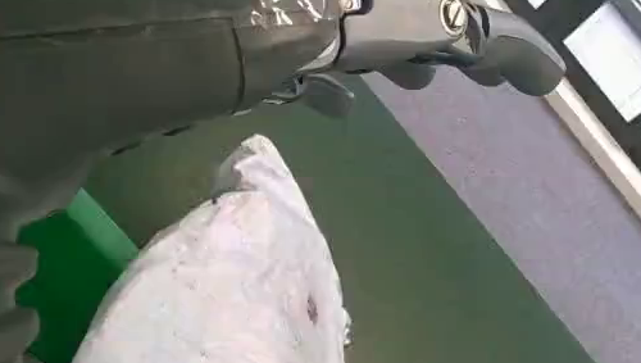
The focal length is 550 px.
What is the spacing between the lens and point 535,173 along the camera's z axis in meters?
1.952

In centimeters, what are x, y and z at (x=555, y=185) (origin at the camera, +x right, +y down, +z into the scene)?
(89.1, 1.1, 197.8)

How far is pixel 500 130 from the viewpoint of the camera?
2.000 metres

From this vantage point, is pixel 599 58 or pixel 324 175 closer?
pixel 324 175

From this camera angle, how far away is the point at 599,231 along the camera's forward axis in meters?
1.952

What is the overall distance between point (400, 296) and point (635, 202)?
2053 millimetres

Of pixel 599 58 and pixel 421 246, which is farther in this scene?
pixel 599 58

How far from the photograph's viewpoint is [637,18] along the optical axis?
2.196 metres

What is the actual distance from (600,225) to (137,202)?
1.960 metres

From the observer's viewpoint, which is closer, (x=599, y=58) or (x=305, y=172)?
(x=305, y=172)

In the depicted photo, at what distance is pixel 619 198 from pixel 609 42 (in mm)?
693

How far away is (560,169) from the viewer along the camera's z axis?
2.049 meters

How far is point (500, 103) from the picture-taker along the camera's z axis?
2097 millimetres

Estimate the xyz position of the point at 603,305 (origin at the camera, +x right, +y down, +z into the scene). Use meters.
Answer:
(0.964, 0.424, 1.727)

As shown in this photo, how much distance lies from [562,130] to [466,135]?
2.034ft

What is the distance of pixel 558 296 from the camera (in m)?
1.652

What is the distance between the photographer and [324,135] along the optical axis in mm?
576

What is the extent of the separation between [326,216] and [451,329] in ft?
0.536

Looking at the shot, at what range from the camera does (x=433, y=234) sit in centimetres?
57.3

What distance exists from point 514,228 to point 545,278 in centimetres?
19.1

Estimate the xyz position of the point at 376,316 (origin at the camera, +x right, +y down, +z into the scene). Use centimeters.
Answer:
(5.0, 12.0, 48.0)
